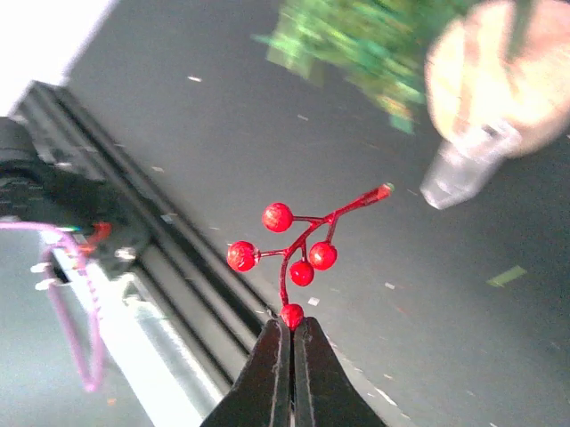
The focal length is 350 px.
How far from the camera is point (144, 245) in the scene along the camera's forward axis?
0.375m

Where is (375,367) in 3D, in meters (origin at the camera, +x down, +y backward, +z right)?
(0.114, -0.258, 0.070)

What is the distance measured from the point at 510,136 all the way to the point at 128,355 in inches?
14.81

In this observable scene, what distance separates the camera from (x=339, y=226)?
0.964 ft

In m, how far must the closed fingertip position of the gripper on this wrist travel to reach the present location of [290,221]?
0.031

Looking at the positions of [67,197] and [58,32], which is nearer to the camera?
[67,197]

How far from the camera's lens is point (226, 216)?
346 millimetres

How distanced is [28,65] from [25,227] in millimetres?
366

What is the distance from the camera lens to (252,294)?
1.040 feet

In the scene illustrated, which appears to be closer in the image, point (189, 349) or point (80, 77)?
point (189, 349)

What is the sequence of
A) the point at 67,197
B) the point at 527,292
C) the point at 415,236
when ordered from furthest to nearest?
the point at 67,197 > the point at 415,236 > the point at 527,292

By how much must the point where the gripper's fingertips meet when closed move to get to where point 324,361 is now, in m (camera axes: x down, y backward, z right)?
(-0.005, 0.029, 0.006)

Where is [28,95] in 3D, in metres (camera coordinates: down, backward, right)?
(-0.194, -0.561, -0.411)

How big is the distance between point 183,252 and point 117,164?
16.4cm

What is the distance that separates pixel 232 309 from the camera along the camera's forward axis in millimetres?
320

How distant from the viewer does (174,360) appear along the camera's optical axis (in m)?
0.335

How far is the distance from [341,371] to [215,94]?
0.374 metres

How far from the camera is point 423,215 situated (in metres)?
0.268

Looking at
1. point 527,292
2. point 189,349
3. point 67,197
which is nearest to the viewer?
point 527,292

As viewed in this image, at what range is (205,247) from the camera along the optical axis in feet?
1.143

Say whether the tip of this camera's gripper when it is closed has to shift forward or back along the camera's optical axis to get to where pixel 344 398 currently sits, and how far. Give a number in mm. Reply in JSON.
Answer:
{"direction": "back", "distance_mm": 40}

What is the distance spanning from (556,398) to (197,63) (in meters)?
0.446

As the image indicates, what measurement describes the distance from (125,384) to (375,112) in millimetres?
357

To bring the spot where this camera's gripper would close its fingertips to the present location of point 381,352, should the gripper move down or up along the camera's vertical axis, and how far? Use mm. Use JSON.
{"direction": "down", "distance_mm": 70}

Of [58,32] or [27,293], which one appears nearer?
[27,293]

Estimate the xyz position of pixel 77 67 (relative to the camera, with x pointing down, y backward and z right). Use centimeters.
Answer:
(-22.6, -52.7, -31.3)

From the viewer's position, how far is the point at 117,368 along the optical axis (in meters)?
0.357
